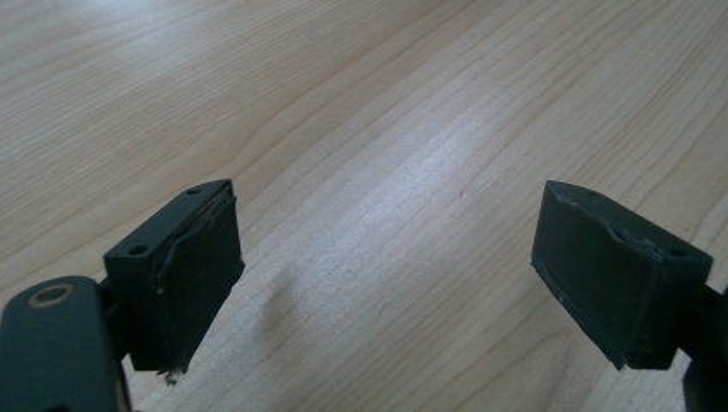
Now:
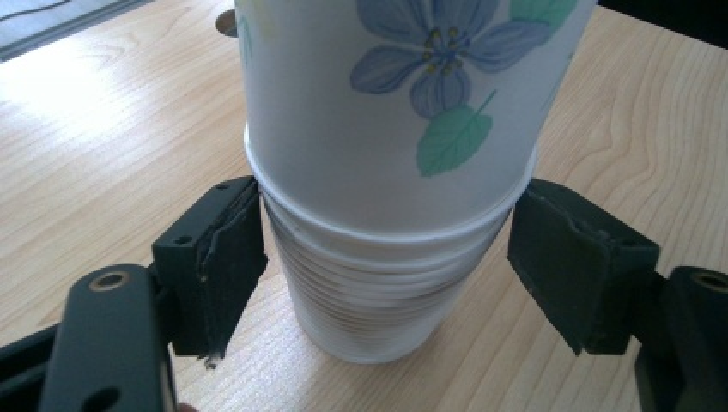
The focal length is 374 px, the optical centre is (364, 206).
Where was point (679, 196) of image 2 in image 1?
out of view
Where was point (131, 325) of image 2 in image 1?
on the gripper
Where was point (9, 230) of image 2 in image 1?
out of view
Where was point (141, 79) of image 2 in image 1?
out of view
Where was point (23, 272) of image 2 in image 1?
out of view
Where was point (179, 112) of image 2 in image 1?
out of view
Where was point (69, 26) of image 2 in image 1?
out of view
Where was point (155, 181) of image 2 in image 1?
out of view
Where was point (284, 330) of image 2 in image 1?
out of view
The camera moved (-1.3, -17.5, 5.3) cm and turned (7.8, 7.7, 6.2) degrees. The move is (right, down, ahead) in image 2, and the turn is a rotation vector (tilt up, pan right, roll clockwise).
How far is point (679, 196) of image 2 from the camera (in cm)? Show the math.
In image 1: out of view, so can't triangulate
Depth ≈ 22.6 cm
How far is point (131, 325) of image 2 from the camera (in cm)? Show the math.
In image 1: it moves with the camera, so can't triangulate
Depth ≈ 5.8 cm
